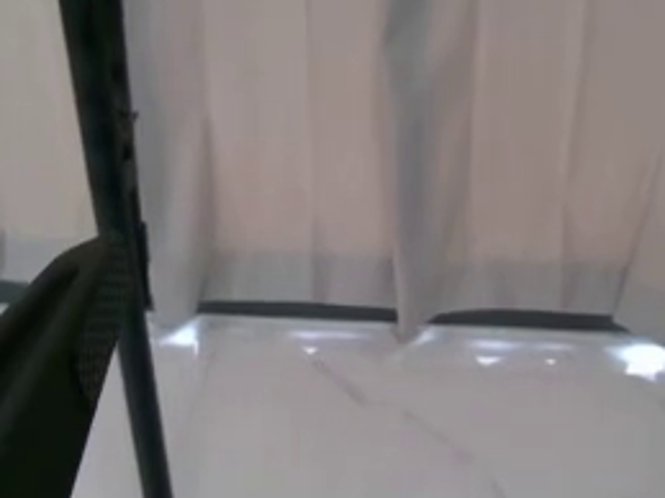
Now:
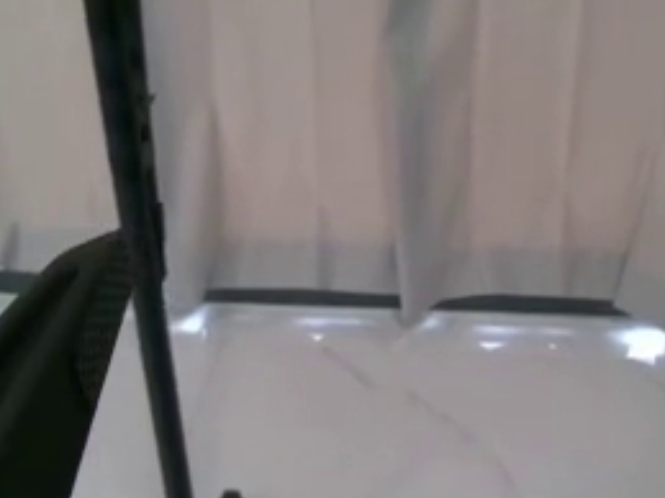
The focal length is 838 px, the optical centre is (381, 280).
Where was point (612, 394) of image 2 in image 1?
[611, 412]
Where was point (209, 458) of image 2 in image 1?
[192, 478]
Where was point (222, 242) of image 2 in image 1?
[215, 253]
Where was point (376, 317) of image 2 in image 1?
[371, 330]
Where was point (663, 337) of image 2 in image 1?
[664, 353]
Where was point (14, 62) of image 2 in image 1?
[1, 68]
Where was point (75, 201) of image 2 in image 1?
[63, 210]
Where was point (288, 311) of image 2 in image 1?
[282, 324]
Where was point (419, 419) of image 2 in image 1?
[414, 438]
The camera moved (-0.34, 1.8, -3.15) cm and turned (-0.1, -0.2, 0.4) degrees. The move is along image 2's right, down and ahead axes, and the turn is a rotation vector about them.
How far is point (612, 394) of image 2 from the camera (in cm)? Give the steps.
Same point in image 1: (611, 412)
Lens distortion: small
With the camera's turn undone = (611, 412) rotated by (0.1, 0.2, -0.4) degrees = (615, 409)
Disparity in y = 409 - 394 = 15 px
Pixels from centre = 409 - 280 = 129 px
Depth = (focal length * move down - pixels from centre * move ahead) / disparity = (838 * 1.8 - 129 * (-3.15)) / 15 = (1508.4 - (-406.35)) / 15 = 1914.75 / 15 = 127.7 cm
